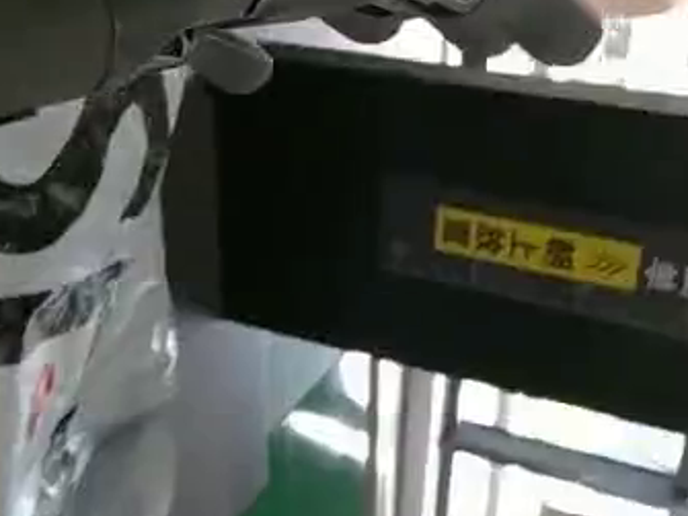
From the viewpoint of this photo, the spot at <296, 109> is 17 inches away.
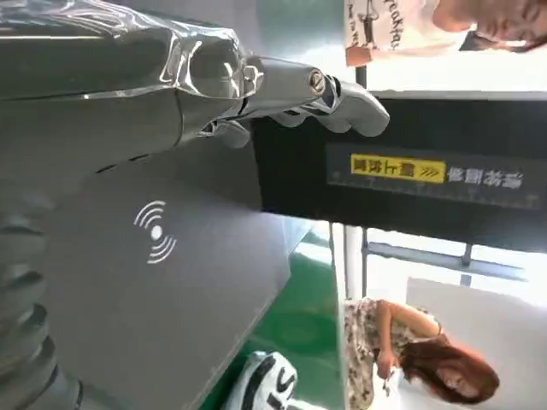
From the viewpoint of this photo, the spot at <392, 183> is 14 inches away.
